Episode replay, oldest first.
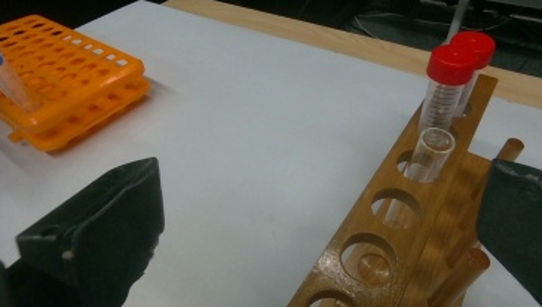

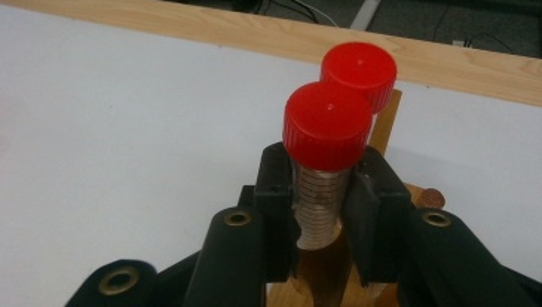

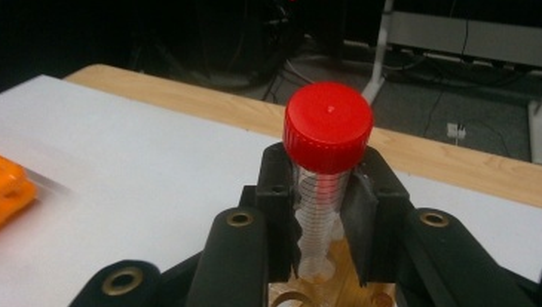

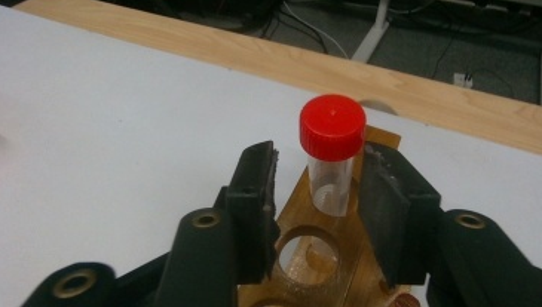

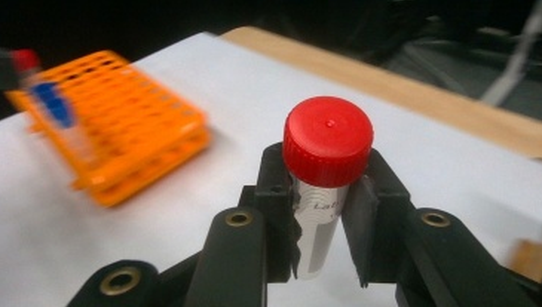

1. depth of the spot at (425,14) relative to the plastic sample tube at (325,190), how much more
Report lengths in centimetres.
172.8cm
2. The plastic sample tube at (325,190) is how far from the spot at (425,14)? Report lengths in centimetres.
210.1cm
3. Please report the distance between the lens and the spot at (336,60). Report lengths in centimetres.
51.3cm
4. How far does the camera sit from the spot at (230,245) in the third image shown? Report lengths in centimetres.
6.3cm
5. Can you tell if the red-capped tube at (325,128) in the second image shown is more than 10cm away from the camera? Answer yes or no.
no
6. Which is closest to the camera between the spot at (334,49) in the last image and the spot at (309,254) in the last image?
the spot at (309,254) in the last image
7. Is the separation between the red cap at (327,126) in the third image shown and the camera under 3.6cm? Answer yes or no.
no
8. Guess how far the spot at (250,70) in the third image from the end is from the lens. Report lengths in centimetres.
162.6cm
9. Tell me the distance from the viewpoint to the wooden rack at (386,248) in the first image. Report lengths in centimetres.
13.6cm
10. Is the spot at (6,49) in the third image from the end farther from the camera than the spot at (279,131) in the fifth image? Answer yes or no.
yes
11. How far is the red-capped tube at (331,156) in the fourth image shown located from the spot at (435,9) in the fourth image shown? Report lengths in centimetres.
198.7cm
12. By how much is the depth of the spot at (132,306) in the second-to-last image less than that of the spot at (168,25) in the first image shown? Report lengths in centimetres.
44.1cm
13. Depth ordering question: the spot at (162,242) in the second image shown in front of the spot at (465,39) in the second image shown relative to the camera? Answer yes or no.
yes
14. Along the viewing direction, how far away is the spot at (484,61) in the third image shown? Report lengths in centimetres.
175.4cm
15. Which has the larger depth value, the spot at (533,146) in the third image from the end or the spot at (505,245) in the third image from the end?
the spot at (533,146) in the third image from the end
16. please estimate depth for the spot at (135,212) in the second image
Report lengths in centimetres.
21.7cm
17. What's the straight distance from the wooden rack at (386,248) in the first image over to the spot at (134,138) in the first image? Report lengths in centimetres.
27.2cm
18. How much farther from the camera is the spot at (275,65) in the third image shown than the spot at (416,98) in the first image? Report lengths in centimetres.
147.7cm
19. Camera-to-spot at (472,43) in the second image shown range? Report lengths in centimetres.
128.2cm
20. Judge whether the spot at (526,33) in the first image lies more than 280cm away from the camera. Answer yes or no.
no
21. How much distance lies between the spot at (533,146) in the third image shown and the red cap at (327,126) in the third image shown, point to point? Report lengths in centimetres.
158.3cm
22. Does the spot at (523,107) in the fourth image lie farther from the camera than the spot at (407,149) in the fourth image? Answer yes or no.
yes
